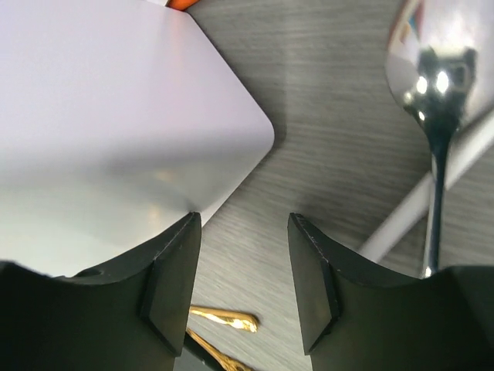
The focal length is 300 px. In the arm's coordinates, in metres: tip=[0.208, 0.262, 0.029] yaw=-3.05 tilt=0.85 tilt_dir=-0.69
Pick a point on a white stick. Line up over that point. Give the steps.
White stick: at (475, 141)
Where the gripper would land: (264, 210)
Offset right in the picture ≈ 0.084 m
Offset up in the picture ≈ 0.048 m
Picture right, in the arm's axes = (cos(yaw), sin(yaw)) = (cos(-3.05), sin(-3.05)) = (-0.996, -0.091)
Picture up, in the arm's axes = (-sin(yaw), cos(yaw)) = (0.091, -0.996)
Move = offset right · picture right + offset up · picture up = 0.084 · (-0.996, -0.091) + 0.048 · (0.091, -0.996) = (-0.079, -0.055) m
Target = tip + move = (0.208, 0.262) + (-0.079, -0.055) = (0.129, 0.207) m
Distance to move = √((-0.079)² + (-0.055)²) = 0.096 m
Lined up before the move (within 0.02 m)? 0.096 ≥ 0.02, so no
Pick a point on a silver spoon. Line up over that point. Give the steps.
Silver spoon: at (440, 61)
Where the gripper would land: (264, 210)
Offset right in the picture ≈ 0.071 m
Offset up in the picture ≈ 0.072 m
Picture right, in the arm's axes = (cos(yaw), sin(yaw)) = (cos(-3.05), sin(-3.05)) = (-0.996, -0.091)
Picture up, in the arm's axes = (-sin(yaw), cos(yaw)) = (0.091, -0.996)
Move = offset right · picture right + offset up · picture up = 0.071 · (-0.996, -0.091) + 0.072 · (0.091, -0.996) = (-0.064, -0.078) m
Target = tip + move = (0.208, 0.262) + (-0.064, -0.078) = (0.144, 0.184) m
Distance to move = √((-0.064)² + (-0.078)²) = 0.101 m
Lined up before the move (within 0.02 m)? 0.101 ≥ 0.02, so no
